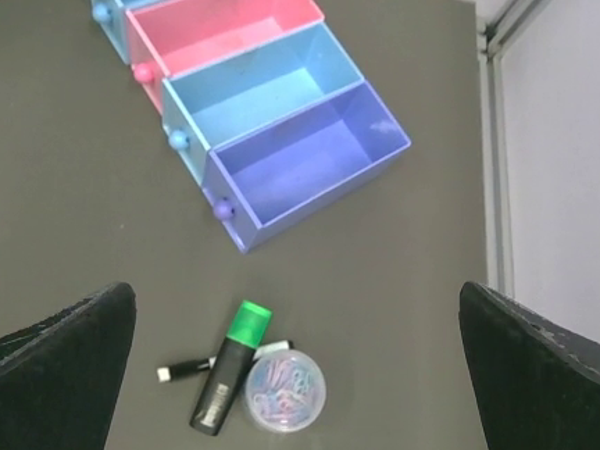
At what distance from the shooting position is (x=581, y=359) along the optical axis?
0.299 feet

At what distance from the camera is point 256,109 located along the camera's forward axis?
53.9cm

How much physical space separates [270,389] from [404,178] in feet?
0.86

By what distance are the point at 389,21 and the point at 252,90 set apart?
0.20 meters

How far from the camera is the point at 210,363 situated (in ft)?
1.44

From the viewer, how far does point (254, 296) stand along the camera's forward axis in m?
0.47

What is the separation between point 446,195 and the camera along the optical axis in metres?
0.56

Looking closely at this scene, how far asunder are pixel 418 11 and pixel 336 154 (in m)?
0.24

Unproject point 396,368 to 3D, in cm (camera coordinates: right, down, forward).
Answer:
(8.6, 12.7, 48.2)

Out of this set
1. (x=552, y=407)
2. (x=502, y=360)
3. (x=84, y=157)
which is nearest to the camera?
(x=552, y=407)

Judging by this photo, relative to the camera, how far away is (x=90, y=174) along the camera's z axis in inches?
18.93

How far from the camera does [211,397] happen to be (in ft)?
1.38

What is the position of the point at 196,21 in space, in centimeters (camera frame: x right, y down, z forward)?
(-10.0, -19.6, 52.3)

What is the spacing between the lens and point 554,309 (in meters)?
0.51

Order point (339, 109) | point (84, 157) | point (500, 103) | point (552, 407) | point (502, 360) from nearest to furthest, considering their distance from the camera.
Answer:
point (552, 407)
point (502, 360)
point (84, 157)
point (339, 109)
point (500, 103)

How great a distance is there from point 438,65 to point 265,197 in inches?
10.92

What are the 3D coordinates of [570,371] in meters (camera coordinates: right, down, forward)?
(0.044, 0.024, 0.088)

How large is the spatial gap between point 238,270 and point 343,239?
10.5 cm

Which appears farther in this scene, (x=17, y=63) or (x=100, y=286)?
(x=17, y=63)

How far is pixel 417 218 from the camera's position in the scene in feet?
1.78

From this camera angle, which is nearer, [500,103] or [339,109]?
[339,109]

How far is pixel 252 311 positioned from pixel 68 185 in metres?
0.20

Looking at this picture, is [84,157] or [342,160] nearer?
[84,157]
